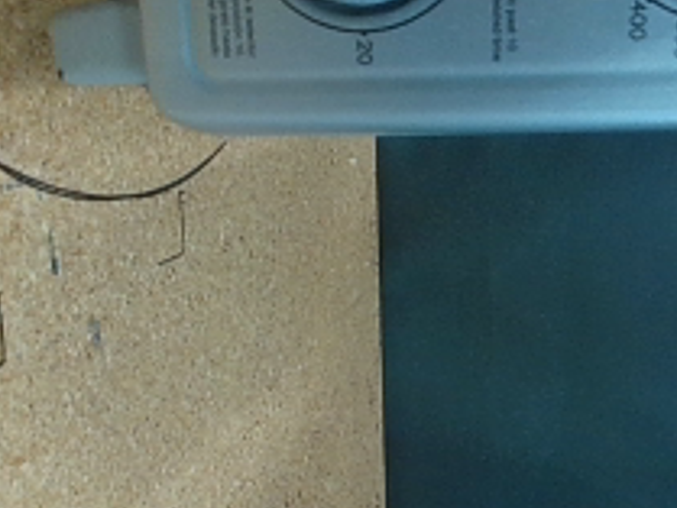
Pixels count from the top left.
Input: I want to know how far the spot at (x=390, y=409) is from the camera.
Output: 596 millimetres or so.
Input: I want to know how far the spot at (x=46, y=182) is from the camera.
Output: 285 millimetres or so.
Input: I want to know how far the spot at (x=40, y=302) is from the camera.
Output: 283 millimetres or so.
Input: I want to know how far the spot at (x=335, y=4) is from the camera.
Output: 178 millimetres or so.
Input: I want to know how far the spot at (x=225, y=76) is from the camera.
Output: 186 millimetres or so.
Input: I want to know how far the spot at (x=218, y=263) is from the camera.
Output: 384 millimetres or so.
